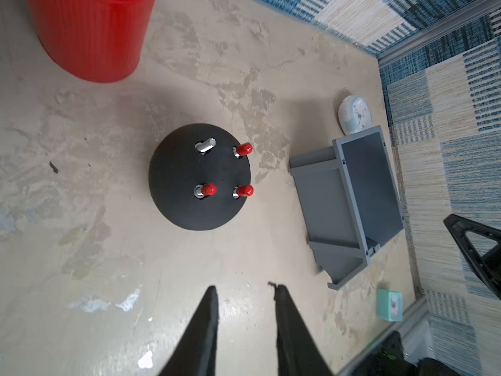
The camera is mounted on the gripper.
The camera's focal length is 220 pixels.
Question: In the direction the gripper is pointing, how far off is the grey bin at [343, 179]? Roughly is fine.
Answer: 24 centimetres.

Question: Estimate the left/right move needed to align the gripper with the grey bin. Roughly is fine.
Answer: 15 centimetres right.

